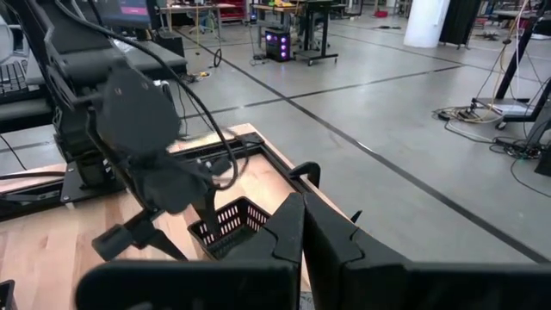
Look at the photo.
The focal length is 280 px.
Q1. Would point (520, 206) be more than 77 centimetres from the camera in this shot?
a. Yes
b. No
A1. a. Yes

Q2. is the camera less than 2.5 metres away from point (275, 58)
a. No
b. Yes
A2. a. No

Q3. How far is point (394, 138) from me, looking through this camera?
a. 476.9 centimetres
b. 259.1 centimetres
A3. b. 259.1 centimetres

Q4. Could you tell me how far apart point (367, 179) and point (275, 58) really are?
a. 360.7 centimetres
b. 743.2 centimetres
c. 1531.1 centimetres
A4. a. 360.7 centimetres

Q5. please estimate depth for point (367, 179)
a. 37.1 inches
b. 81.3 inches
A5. b. 81.3 inches

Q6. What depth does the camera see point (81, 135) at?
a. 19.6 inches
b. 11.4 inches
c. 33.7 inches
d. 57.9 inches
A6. a. 19.6 inches

